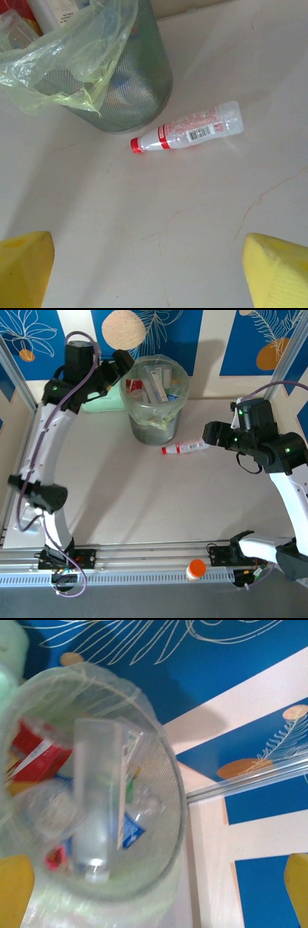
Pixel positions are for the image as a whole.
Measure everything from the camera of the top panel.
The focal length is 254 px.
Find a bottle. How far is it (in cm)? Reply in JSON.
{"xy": [188, 128], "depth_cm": 42.6}
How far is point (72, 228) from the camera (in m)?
0.50
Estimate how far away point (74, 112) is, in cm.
45.1
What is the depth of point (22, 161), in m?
0.60
